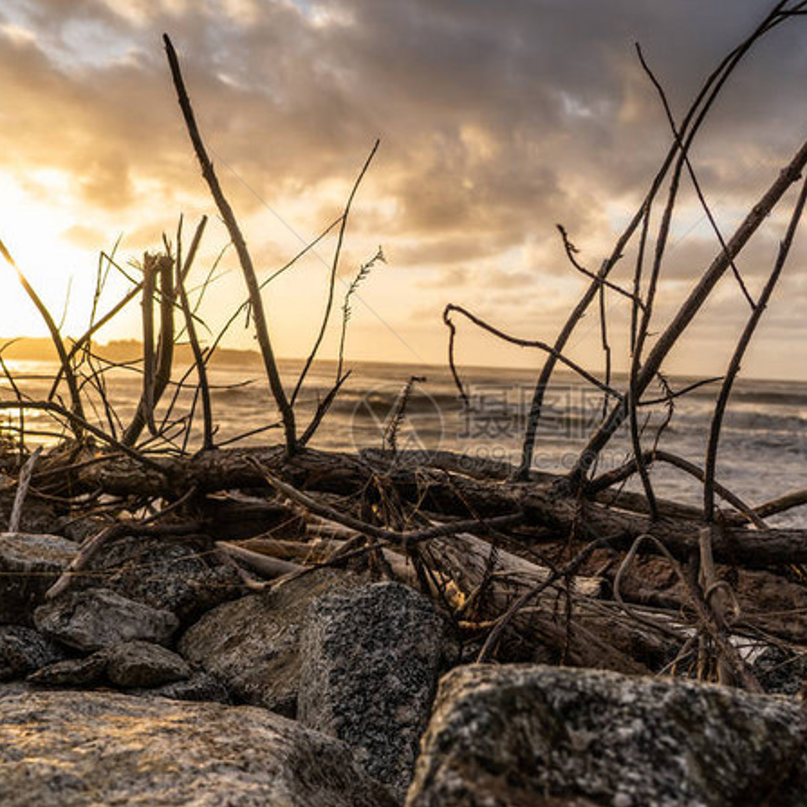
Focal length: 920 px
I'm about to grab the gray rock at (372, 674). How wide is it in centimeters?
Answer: 30
